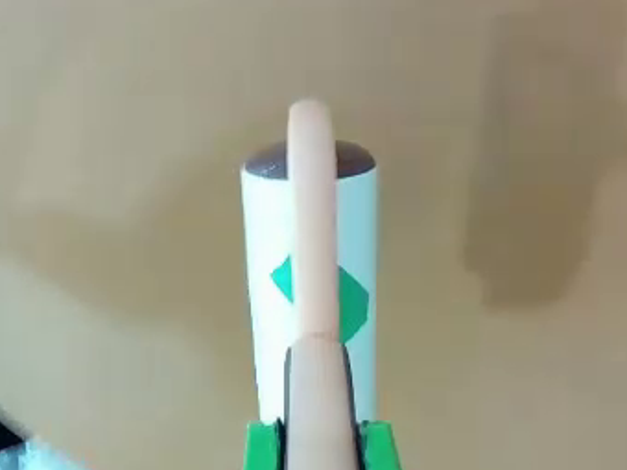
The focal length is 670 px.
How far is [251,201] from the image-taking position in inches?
7.69

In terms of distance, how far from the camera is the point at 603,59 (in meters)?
0.267

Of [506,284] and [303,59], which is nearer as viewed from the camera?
[506,284]

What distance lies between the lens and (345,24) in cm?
34.6

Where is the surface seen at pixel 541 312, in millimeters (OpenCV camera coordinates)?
(107, 35, 301)

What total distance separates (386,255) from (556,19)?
0.149m

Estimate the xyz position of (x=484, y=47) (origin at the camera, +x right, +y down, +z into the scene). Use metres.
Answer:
(0.079, -0.090, 0.301)

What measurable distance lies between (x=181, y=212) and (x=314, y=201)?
285 millimetres

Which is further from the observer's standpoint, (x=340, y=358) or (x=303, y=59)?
(x=303, y=59)

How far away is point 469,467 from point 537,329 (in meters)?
0.089

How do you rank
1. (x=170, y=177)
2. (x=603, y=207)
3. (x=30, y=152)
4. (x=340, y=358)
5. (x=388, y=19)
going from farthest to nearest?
1. (x=30, y=152)
2. (x=170, y=177)
3. (x=388, y=19)
4. (x=603, y=207)
5. (x=340, y=358)

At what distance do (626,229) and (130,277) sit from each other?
1.155 feet

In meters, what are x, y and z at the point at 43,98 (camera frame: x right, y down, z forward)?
(-0.230, -0.121, 0.535)

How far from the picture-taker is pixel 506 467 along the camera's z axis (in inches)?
12.64

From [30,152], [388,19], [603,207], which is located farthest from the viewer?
[30,152]

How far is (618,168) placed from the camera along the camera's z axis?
0.886 feet

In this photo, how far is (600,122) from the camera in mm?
272

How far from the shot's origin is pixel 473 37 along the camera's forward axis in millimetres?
304

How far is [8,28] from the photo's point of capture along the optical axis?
0.565m

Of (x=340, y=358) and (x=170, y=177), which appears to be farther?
(x=170, y=177)

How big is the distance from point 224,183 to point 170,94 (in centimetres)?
7.7

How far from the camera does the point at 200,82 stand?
41.7cm

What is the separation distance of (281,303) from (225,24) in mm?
257
